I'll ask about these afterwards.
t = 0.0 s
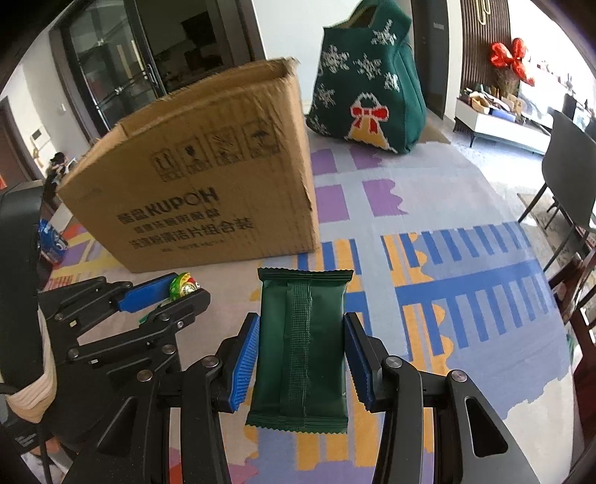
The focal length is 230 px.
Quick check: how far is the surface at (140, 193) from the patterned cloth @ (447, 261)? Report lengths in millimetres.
264 mm.
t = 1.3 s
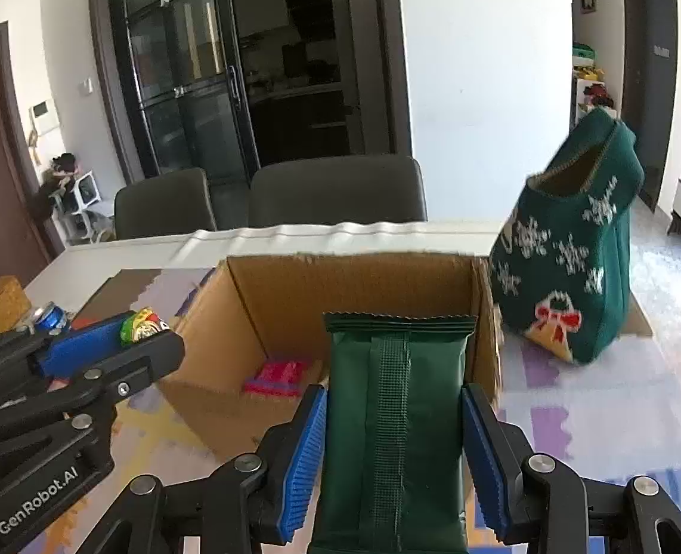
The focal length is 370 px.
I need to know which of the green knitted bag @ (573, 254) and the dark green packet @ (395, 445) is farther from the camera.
The green knitted bag.
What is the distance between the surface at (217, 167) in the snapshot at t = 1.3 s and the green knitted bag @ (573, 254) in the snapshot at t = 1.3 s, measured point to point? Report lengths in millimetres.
1773 mm.
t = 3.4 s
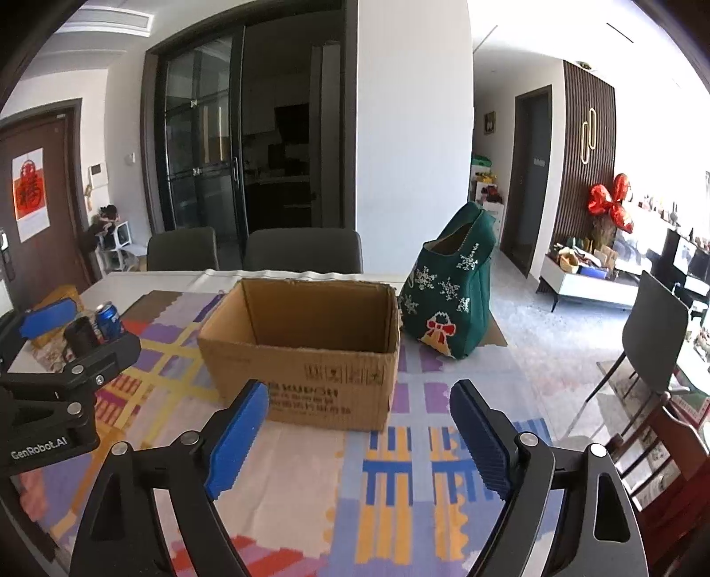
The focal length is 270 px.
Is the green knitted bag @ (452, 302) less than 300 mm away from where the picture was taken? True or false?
False.
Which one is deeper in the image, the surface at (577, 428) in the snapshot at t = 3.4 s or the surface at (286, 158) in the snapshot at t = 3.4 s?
The surface at (286, 158) in the snapshot at t = 3.4 s.
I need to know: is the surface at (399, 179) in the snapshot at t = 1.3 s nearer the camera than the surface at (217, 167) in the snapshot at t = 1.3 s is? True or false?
True.
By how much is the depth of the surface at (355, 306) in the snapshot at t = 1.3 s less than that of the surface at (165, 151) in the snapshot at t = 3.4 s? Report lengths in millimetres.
1022 mm.
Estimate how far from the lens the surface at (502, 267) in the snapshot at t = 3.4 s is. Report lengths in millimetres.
2764 mm.
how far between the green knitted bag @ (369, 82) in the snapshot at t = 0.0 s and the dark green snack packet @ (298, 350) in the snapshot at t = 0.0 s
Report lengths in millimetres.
297 mm.
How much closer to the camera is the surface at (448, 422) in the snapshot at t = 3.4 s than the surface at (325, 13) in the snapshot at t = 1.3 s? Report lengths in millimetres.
2467 mm.
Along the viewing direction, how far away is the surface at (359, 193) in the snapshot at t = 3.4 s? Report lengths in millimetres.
1361 mm.
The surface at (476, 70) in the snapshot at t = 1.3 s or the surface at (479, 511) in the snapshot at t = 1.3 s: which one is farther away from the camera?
The surface at (476, 70) in the snapshot at t = 1.3 s.
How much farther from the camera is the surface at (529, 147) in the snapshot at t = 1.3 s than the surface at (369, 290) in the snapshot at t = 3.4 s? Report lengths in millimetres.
802 mm.
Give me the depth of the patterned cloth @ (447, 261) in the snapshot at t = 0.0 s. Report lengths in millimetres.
182 mm.
